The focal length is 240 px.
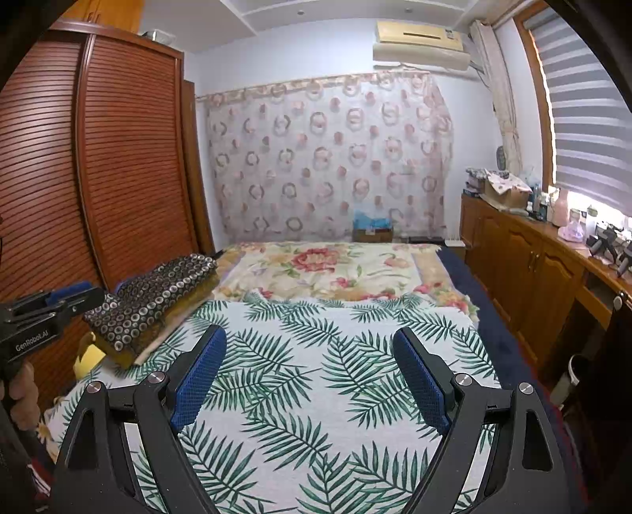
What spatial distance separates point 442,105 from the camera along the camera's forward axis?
62.65 inches

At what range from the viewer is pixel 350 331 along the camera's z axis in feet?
1.295

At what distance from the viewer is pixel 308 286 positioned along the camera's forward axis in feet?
3.560

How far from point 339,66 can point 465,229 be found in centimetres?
188.5

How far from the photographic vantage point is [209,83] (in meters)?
1.830

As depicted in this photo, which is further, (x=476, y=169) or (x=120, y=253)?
(x=476, y=169)

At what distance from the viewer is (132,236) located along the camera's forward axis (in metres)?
0.906

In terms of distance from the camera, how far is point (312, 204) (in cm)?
218.9

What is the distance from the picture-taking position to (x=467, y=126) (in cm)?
162.4

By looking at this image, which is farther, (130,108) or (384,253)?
(384,253)

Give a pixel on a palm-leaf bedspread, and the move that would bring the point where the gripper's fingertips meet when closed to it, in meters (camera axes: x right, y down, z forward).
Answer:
[316,356], offset (0.009, 0.107, 0.222)

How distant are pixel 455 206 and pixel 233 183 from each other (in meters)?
2.153

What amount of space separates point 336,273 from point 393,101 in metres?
1.634

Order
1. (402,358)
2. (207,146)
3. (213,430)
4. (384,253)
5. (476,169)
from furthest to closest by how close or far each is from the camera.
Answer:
(207,146) → (476,169) → (384,253) → (213,430) → (402,358)

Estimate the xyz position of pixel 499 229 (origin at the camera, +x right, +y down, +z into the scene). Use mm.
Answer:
(1326, -230, 1314)

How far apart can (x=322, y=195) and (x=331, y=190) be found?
0.319 ft

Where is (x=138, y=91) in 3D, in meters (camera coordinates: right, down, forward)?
(-0.853, -0.847, 0.754)

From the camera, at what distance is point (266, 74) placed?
5.742 ft
